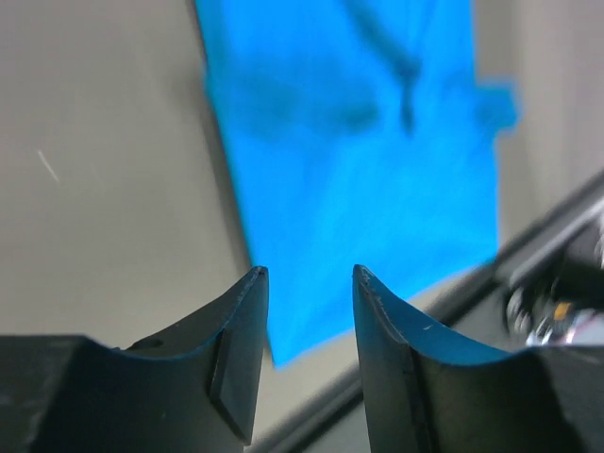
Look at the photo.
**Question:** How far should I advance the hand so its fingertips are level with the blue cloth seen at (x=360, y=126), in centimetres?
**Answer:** Around 13.7 centimetres to go.

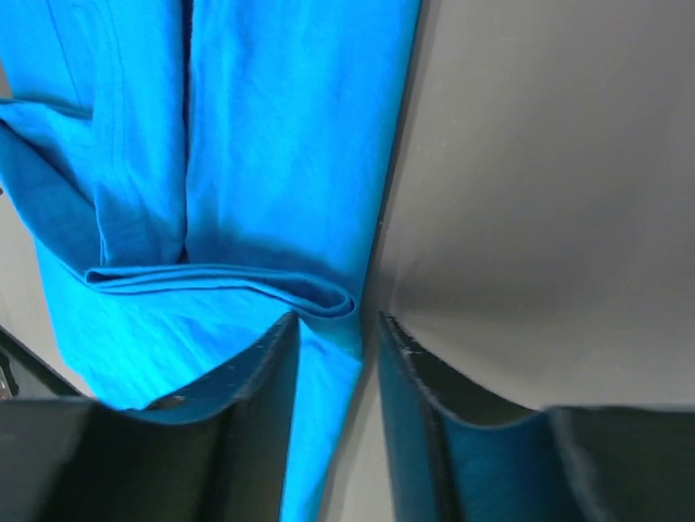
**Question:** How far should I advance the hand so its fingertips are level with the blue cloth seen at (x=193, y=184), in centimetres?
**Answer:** Around 5.6 centimetres to go.

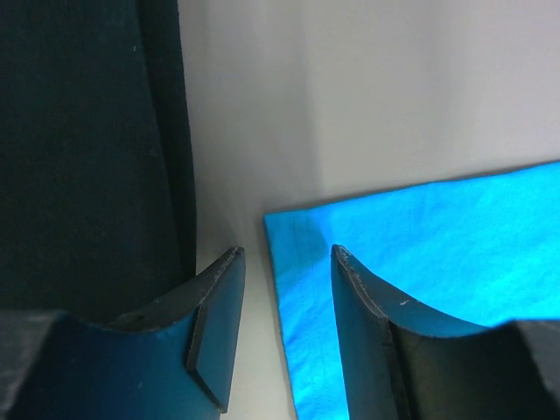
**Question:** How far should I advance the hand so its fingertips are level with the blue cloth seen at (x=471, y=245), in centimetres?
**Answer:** Around 2.1 centimetres to go.

